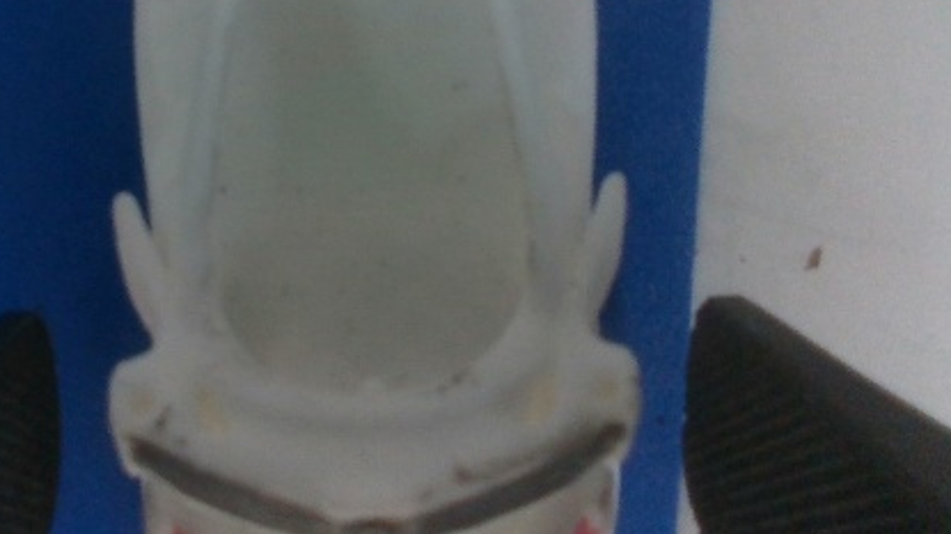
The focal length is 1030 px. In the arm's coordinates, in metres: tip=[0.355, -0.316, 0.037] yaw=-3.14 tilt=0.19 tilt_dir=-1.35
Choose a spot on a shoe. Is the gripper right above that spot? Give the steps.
Shoe: at (370, 127)
Where the gripper would land: (378, 332)
Gap right in the picture ≈ 0.000 m
Gap up in the picture ≈ 0.026 m
Picture right, in the arm's axes = (cos(yaw), sin(yaw)) = (cos(-3.14), sin(-3.14)) = (-1.000, -0.002)
Picture up, in the arm's axes = (-sin(yaw), cos(yaw)) = (0.002, -1.000)
Move = gap right × picture right + gap up × picture up = 0.000 × (-1.000, -0.002) + 0.026 × (0.002, -1.000) = (0.000, -0.026) m
Goal = tip + move = (0.355, -0.316) + (0.000, -0.026) = (0.355, -0.342) m
Length of the move = √(0.000² + (-0.026)²) = 0.026 m
Lined up (within 0.02 m)? 0.026 ≥ 0.02, so no
